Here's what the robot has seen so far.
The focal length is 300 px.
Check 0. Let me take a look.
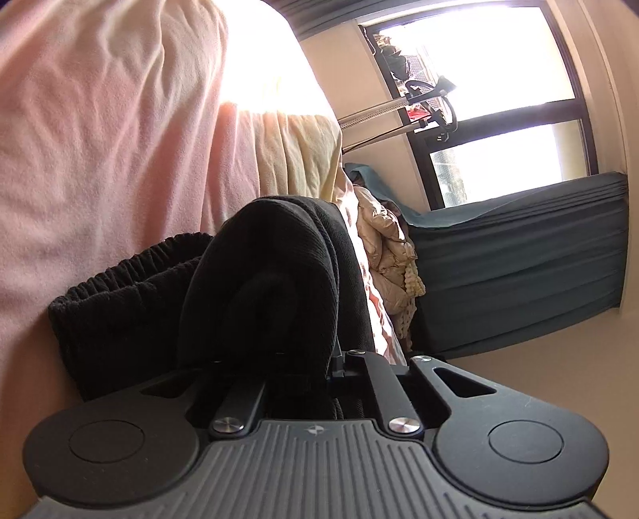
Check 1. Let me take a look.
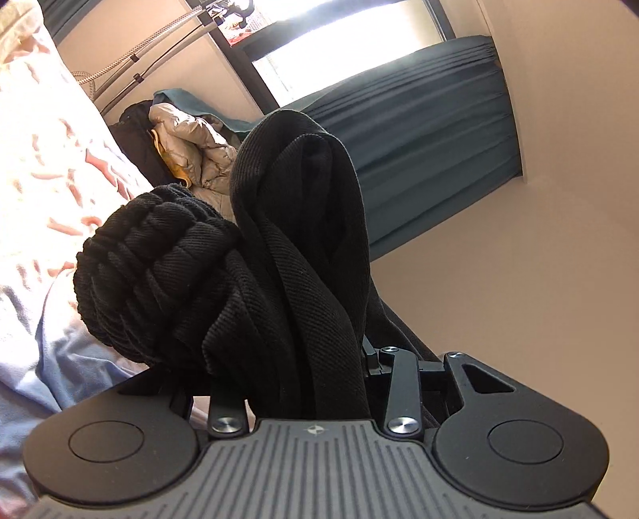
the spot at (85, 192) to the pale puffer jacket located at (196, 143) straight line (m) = 0.79
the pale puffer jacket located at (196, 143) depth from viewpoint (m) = 1.00
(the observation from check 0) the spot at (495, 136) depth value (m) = 1.56
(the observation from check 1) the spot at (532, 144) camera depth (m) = 1.67
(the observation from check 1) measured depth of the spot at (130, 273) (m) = 0.08
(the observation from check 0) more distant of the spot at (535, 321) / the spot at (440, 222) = spot at (535, 321)
